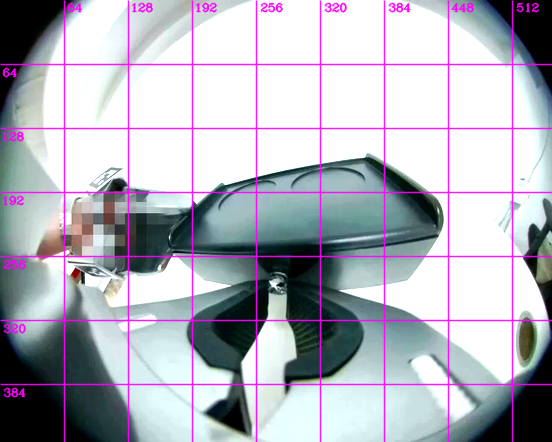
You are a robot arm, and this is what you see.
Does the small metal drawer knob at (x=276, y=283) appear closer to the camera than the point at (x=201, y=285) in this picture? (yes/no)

yes

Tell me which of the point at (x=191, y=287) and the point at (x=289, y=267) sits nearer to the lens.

point at (x=289, y=267)

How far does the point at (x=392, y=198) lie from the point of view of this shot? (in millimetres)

99

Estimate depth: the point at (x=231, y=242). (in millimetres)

96

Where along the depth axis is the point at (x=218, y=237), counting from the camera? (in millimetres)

105

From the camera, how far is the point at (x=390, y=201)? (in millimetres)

97

